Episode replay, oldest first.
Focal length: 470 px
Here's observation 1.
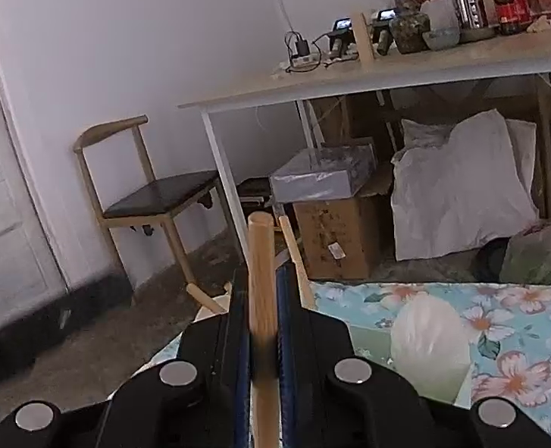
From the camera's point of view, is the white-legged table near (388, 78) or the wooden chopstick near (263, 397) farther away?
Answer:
white-legged table
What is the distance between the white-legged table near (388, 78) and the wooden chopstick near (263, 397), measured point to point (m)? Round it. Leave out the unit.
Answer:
1.1
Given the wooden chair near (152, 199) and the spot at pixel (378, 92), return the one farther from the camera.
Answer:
spot at pixel (378, 92)
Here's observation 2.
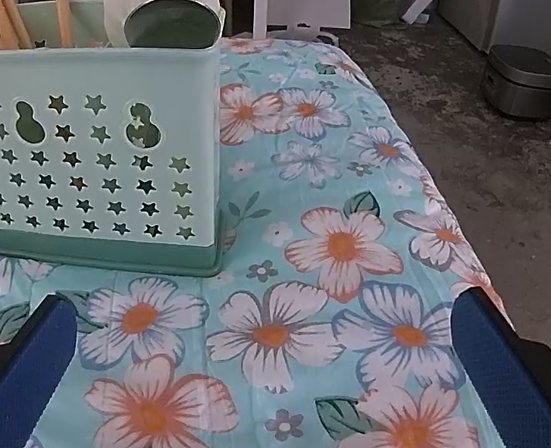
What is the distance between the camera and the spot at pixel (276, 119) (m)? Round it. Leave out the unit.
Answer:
0.4
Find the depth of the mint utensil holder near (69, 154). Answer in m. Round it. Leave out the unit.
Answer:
0.2
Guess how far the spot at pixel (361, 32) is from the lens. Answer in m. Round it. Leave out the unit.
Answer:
1.8
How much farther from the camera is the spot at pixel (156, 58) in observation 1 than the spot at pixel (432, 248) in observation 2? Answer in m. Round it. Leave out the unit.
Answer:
1.7
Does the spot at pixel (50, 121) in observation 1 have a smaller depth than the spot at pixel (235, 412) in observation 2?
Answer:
no
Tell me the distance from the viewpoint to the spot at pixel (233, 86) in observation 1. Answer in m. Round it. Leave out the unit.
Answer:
1.6
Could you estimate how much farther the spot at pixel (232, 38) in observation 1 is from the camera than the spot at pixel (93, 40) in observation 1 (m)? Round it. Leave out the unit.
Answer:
0.6
